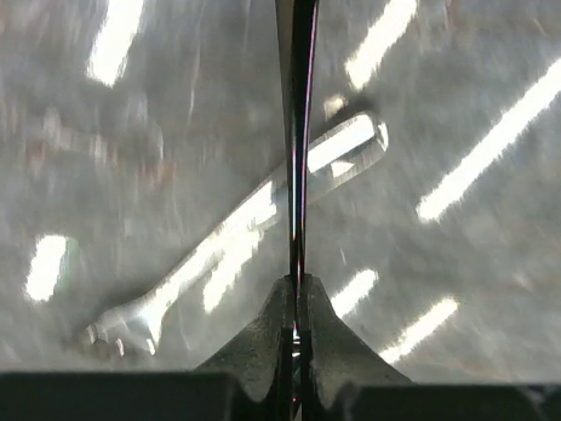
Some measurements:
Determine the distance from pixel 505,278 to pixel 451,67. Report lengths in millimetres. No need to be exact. 100 millimetres.
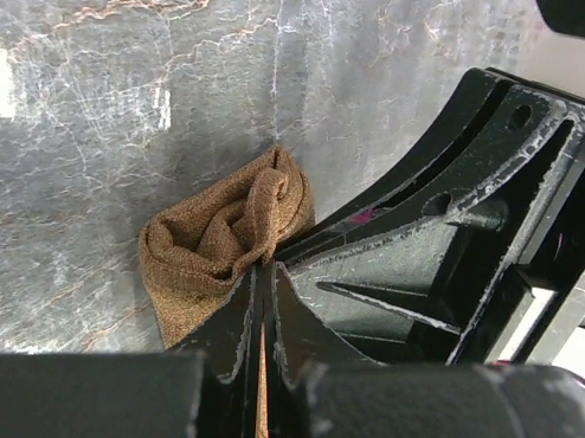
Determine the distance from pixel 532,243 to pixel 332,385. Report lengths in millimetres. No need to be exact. 127 millimetres.
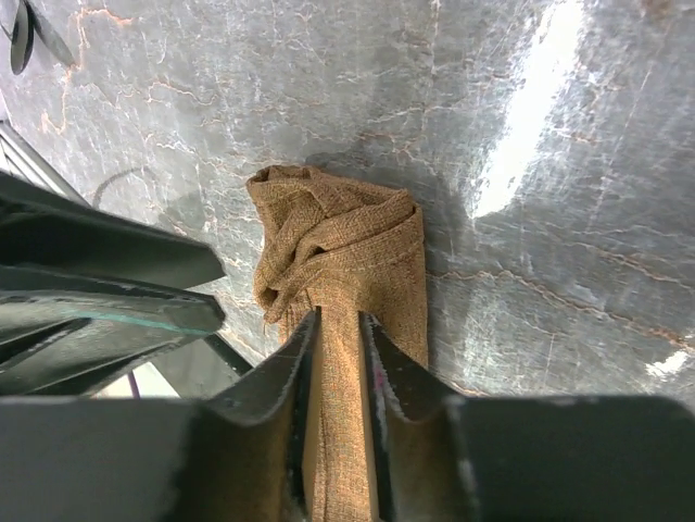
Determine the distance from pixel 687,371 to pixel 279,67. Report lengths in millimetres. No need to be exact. 167 millimetres.
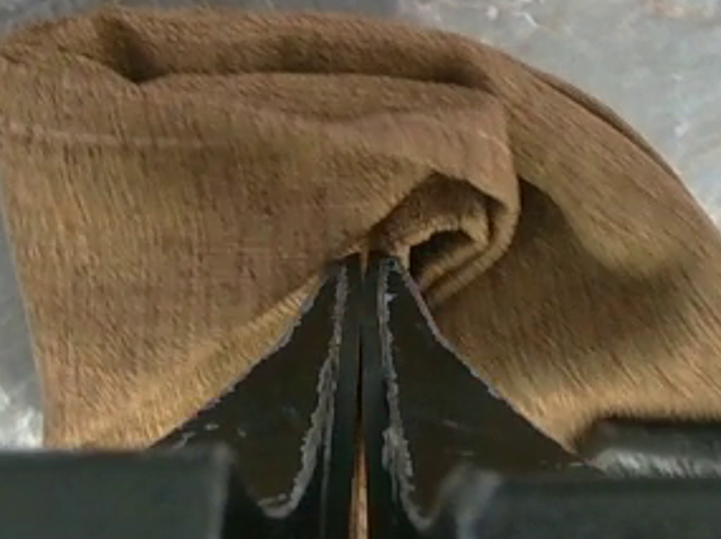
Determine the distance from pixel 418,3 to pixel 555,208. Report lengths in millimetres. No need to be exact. 52 millimetres.
